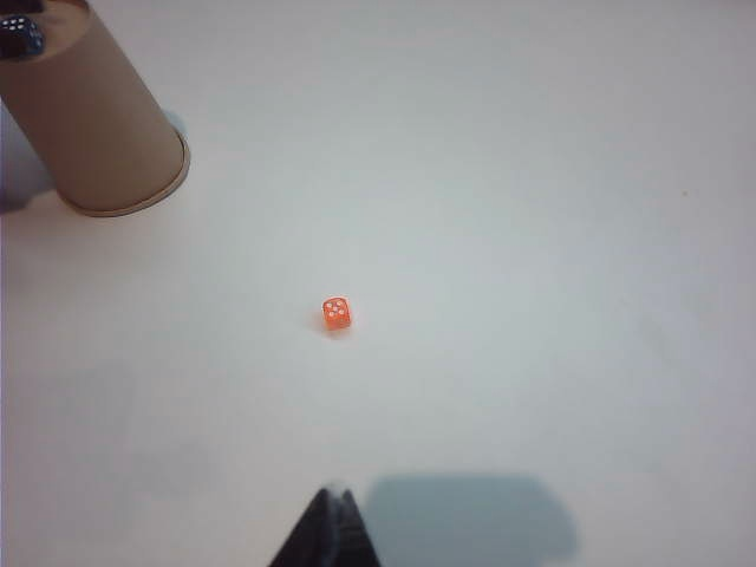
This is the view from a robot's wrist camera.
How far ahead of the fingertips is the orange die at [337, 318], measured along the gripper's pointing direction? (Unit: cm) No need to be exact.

15 centimeters

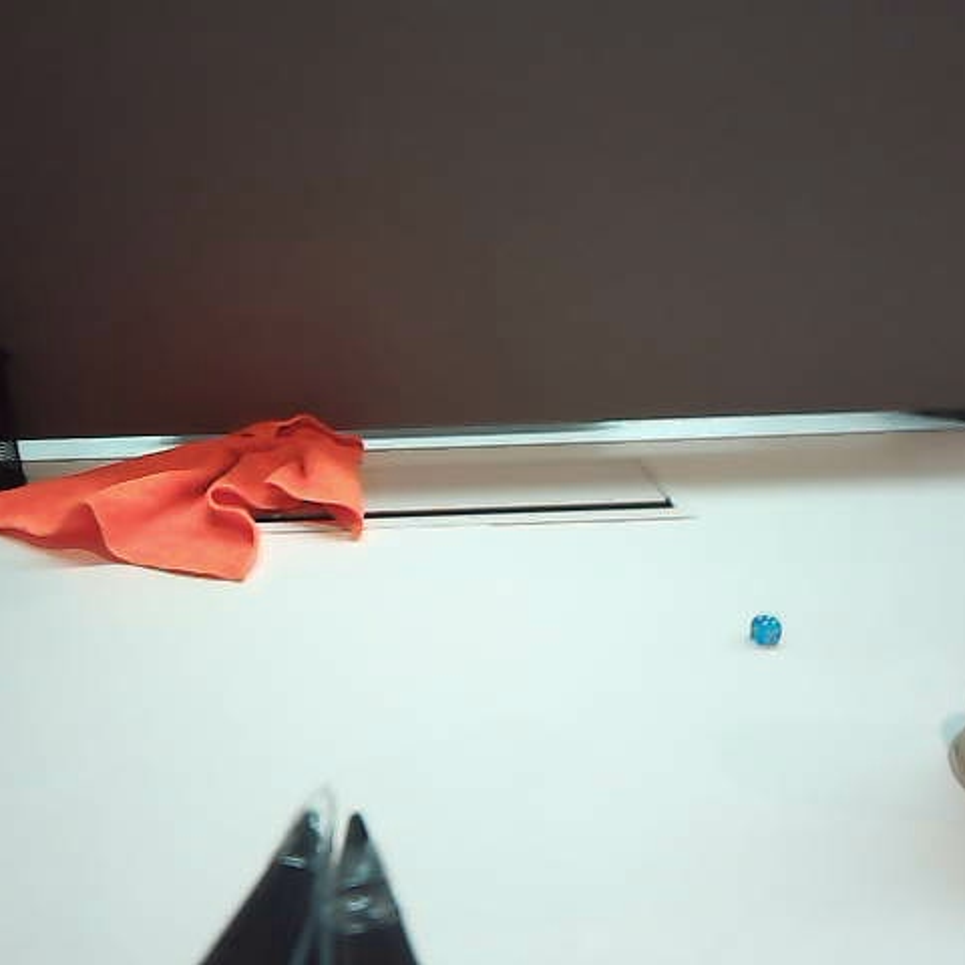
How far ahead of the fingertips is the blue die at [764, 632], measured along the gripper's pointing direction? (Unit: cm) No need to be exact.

31 centimeters

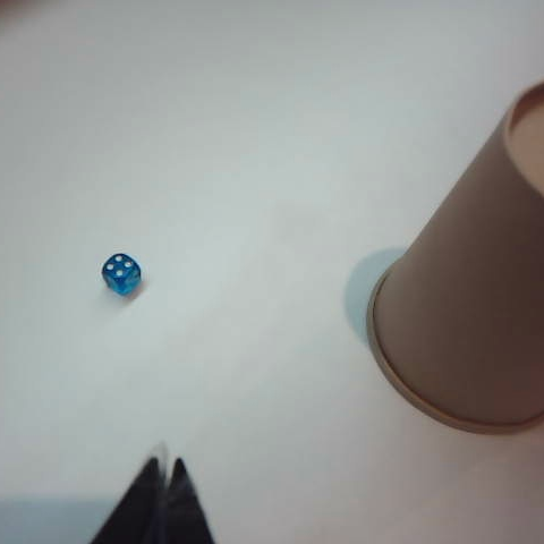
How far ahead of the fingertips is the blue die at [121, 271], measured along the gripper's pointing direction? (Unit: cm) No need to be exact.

11 centimeters

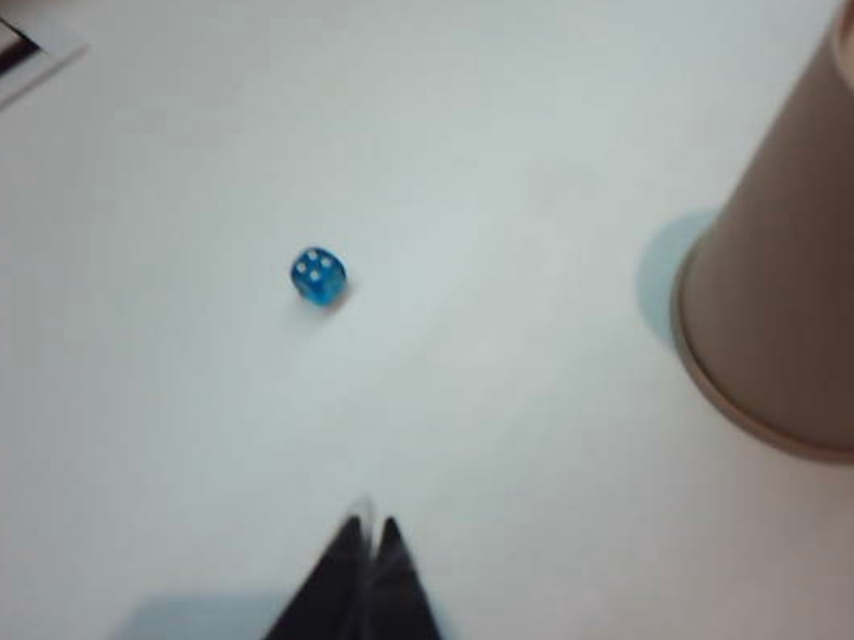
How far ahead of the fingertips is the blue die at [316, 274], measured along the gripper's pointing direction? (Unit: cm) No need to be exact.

11 centimeters

